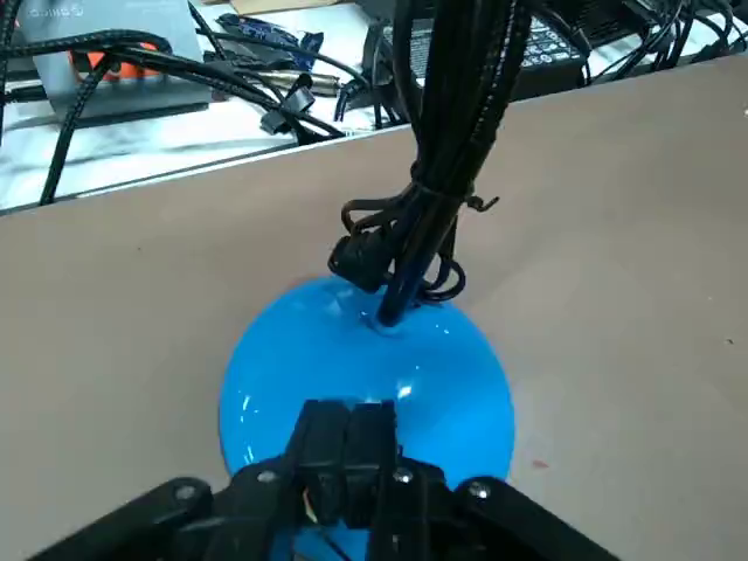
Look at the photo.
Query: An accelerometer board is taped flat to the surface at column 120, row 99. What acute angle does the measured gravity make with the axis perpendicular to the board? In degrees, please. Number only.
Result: 86
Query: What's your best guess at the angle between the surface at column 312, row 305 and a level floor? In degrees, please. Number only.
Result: 4
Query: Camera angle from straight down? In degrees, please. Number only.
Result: 34
